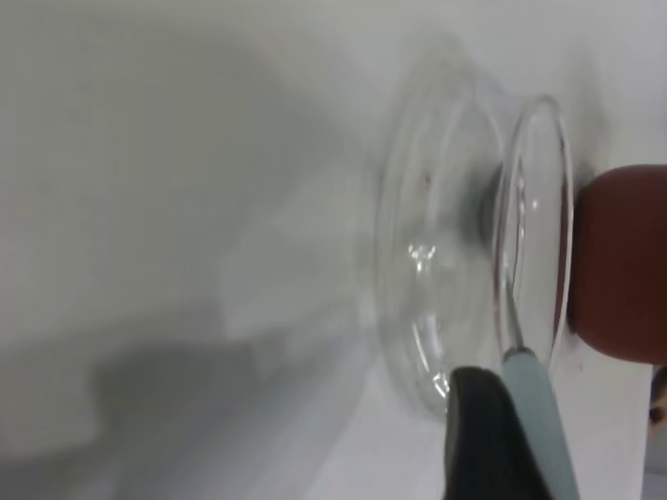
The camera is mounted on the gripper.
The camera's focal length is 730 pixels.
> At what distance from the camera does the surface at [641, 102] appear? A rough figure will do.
568 millimeters
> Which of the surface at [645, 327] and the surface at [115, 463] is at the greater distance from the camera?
the surface at [645, 327]
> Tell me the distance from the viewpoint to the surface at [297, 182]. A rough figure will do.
125 millimeters
